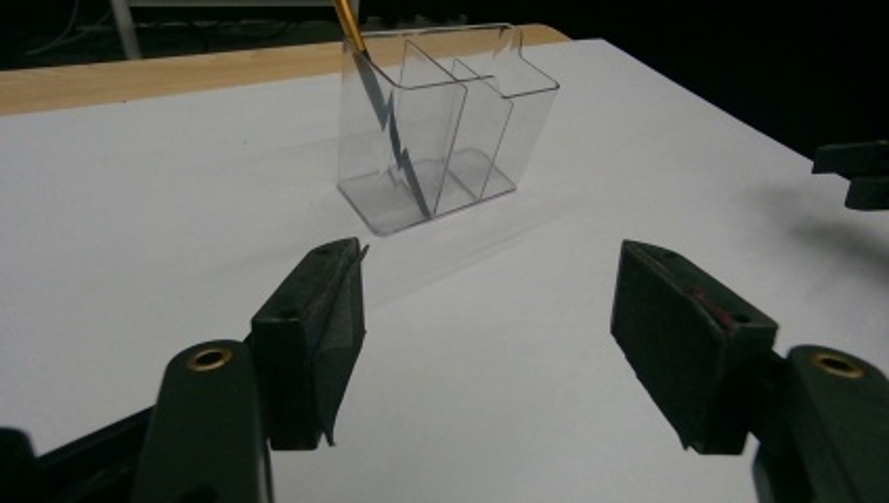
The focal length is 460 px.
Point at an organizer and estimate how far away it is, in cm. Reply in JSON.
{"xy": [445, 103], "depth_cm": 23.6}
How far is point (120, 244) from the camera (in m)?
0.238
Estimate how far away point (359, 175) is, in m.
0.275
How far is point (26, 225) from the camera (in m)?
0.234
